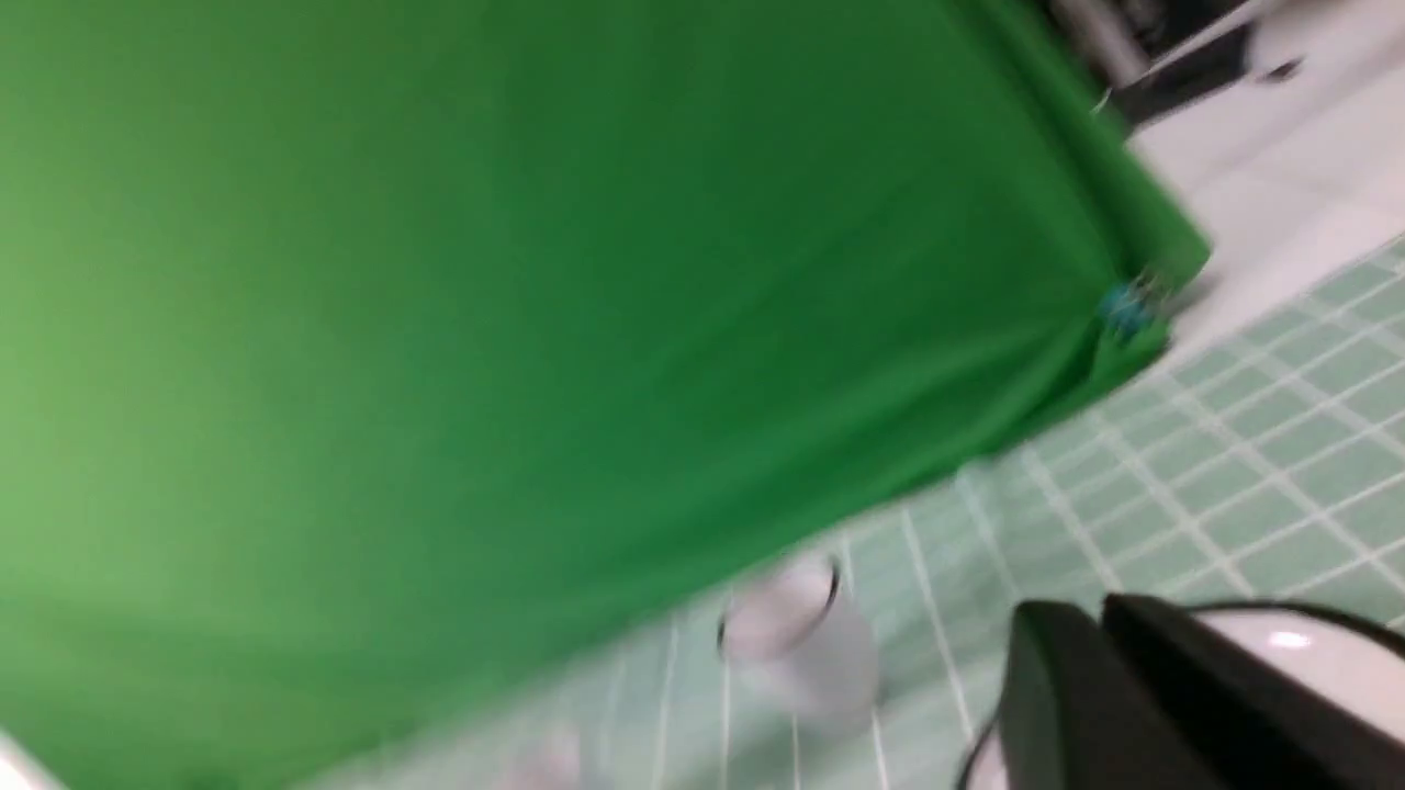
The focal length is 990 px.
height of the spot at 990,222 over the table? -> roughly 0.135 meters
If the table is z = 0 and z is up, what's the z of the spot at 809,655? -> roughly 0.056 meters
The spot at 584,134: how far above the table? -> roughly 0.327 meters
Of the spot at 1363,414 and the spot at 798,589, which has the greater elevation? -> the spot at 798,589
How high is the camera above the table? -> roughly 0.333 meters
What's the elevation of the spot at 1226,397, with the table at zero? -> roughly 0.000 meters
